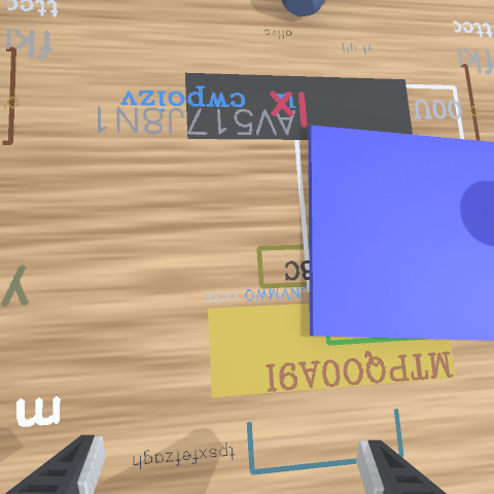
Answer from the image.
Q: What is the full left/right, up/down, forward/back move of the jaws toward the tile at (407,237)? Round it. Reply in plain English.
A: In the tool frame, the tile at (407,237) is offset from the fingertips by 7 cm right, 3 cm up and 8 cm forward.
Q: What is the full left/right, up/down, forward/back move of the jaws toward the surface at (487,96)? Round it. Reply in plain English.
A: In the tool frame, the surface at (487,96) is offset from the fingertips by 12 cm right, 9 cm up and 13 cm forward.
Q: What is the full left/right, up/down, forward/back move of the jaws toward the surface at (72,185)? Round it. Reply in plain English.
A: In the tool frame, the surface at (72,185) is offset from the fingertips by 6 cm left, 6 cm up and 7 cm forward.
